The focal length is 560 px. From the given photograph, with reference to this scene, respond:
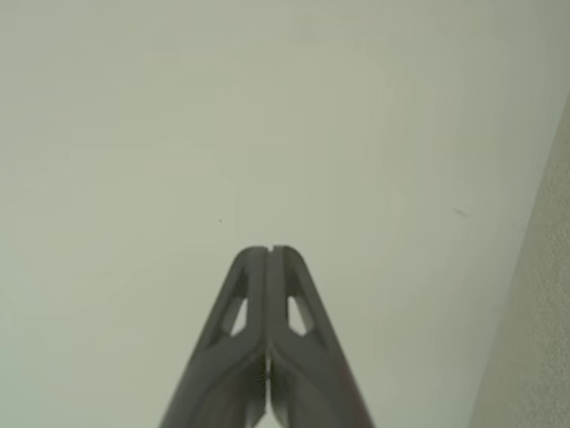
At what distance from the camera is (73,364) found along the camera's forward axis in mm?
658

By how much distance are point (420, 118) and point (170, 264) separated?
0.296 meters

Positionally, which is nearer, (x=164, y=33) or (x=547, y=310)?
(x=547, y=310)

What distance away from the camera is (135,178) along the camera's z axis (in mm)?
548

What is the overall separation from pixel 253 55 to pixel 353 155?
131 millimetres

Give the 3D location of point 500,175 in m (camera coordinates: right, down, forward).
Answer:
(0.203, -0.036, 0.531)

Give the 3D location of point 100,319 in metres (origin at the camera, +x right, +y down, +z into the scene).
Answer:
(-0.208, 0.119, 0.629)

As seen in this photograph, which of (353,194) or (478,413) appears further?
(353,194)

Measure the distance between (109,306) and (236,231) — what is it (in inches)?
6.88

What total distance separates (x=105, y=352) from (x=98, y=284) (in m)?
0.096

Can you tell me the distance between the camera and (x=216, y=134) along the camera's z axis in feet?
1.722

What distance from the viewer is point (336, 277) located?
0.595 meters

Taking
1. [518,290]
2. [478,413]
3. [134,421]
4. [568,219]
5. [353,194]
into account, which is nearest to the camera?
[568,219]

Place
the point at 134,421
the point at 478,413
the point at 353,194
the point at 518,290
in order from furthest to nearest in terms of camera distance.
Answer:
the point at 134,421 > the point at 353,194 > the point at 478,413 > the point at 518,290

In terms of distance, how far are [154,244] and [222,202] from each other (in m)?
0.090

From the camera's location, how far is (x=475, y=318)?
61.0 centimetres

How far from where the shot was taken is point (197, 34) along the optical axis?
482 mm

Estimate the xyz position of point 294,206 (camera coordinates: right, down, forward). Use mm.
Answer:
(8, -7, 557)

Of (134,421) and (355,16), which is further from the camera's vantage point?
(134,421)

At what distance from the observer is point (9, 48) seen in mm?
487

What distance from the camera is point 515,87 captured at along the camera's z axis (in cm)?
49.0

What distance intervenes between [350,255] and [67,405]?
402mm

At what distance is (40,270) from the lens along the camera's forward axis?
0.599 metres
